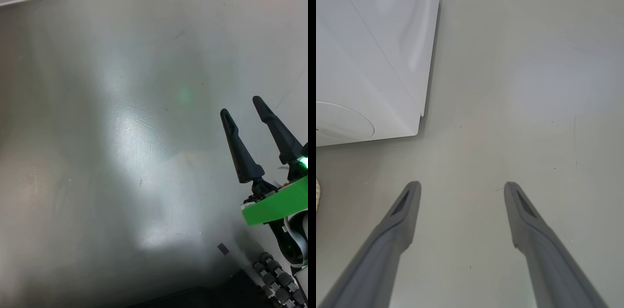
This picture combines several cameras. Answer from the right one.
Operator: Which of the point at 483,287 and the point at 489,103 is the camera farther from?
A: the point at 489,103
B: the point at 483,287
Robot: A: the point at 489,103
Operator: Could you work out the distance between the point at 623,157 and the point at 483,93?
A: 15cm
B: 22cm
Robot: B: 22cm
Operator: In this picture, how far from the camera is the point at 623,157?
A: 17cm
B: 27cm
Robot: B: 27cm
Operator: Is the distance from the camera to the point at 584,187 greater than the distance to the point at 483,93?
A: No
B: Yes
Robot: A: No
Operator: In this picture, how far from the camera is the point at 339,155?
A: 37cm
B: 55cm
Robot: A: 37cm
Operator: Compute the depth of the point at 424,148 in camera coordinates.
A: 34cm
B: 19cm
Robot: A: 34cm
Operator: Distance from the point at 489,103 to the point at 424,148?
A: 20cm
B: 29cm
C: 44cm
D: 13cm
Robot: D: 13cm
